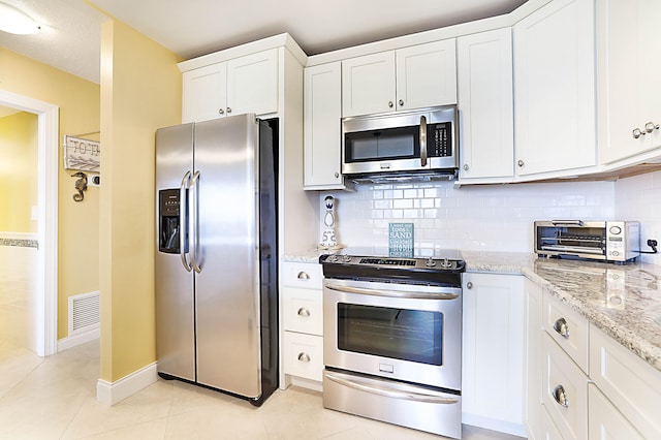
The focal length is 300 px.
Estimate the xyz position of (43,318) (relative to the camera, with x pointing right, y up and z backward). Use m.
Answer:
(-2.47, -0.85, -2.60)

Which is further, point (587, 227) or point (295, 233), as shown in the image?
point (295, 233)

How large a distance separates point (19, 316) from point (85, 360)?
37.8 inches

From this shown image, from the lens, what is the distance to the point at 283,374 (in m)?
2.08

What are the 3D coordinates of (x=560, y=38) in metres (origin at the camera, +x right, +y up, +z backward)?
(1.24, 0.98, -1.62)

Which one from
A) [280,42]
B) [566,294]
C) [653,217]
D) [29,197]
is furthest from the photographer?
[29,197]

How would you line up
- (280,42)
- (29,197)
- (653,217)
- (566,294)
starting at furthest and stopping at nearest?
(29,197) → (280,42) → (653,217) → (566,294)

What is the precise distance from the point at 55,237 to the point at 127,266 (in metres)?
1.20

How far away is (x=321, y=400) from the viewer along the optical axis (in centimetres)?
198

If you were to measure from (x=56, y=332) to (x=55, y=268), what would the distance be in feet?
1.86

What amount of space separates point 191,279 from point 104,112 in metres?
1.21

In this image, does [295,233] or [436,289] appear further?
[295,233]

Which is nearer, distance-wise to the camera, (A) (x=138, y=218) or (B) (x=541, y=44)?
(B) (x=541, y=44)

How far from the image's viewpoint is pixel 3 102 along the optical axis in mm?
2348

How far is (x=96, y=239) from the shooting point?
9.73 ft

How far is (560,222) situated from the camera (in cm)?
177

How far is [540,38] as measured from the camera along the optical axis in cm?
171

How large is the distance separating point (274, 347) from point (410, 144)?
163cm

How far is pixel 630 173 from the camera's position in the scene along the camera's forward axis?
65.1 inches

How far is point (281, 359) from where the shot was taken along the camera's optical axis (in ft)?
6.79

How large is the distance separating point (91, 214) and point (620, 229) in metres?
4.05

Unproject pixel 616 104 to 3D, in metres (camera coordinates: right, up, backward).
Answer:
(1.27, 0.51, -1.34)

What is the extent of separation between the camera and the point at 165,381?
2.19m
